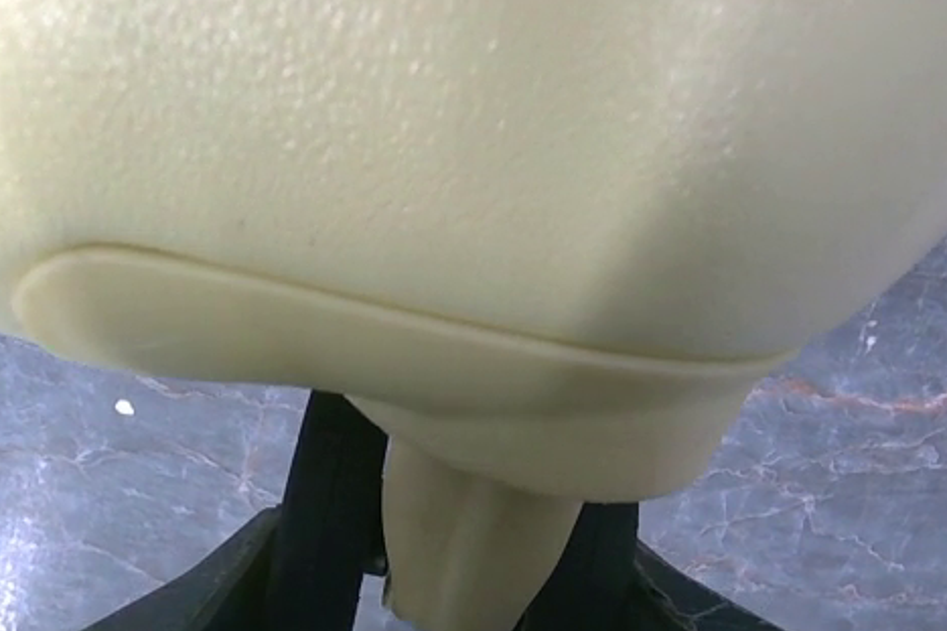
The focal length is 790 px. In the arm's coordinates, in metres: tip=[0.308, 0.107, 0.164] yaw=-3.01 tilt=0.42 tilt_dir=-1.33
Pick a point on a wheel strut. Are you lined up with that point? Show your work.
Wheel strut: at (477, 538)
Spot straight below the gripper: (456, 281)
Error right in the picture ≈ 0.007 m
Error up in the picture ≈ 0.025 m, after correcting for the viewing angle (in raw pixels, the point is below the landing spot)
Picture right, in the arm's axes = (cos(yaw), sin(yaw)) = (cos(-3.01), sin(-3.01)) = (-0.991, -0.131)
Picture up, in the arm's axes = (-sin(yaw), cos(yaw)) = (0.131, -0.991)
Move = error right * picture right + error up * picture up = 0.007 * (-0.991, -0.131) + 0.025 * (0.131, -0.991) = (-0.004, -0.026) m
Goal = tip + move = (0.308, 0.107) + (-0.004, -0.026) = (0.304, 0.081) m
Length of the move = sqrt((-0.004)^2 + (-0.026)^2) = 0.026 m
Lined up (within 0.02 m)? 0.026 >= 0.02, so no
